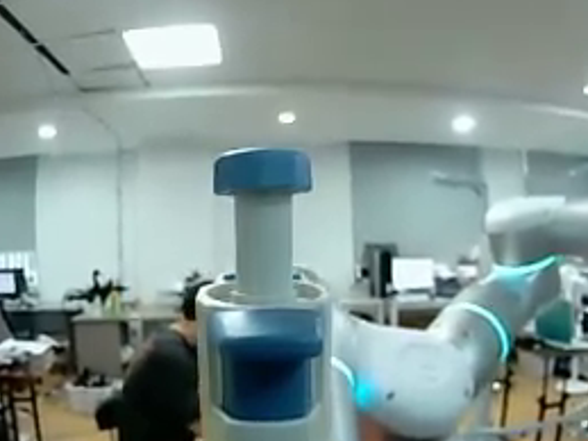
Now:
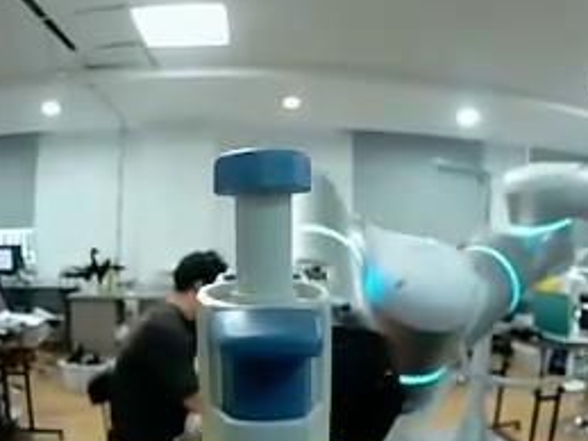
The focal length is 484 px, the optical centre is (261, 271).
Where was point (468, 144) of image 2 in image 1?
[465, 152]
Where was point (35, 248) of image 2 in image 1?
[37, 271]
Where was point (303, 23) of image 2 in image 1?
[294, 40]
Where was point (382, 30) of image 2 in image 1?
[374, 43]
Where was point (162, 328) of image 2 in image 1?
[166, 354]
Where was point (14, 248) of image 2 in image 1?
[16, 272]
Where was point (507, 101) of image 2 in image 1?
[502, 106]
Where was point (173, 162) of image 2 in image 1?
[172, 181]
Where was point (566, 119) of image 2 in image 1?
[561, 121]
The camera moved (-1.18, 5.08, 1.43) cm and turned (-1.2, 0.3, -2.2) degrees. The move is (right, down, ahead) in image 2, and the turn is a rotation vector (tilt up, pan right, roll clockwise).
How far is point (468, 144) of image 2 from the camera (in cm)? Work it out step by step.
Match in image 1: (465, 152)
Lens distortion: too large to triangulate
Estimated depth ≈ 549.6 cm
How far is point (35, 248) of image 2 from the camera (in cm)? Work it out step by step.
Match in image 1: (37, 271)
Lens distortion: too large to triangulate
Estimated depth ≈ 521.3 cm
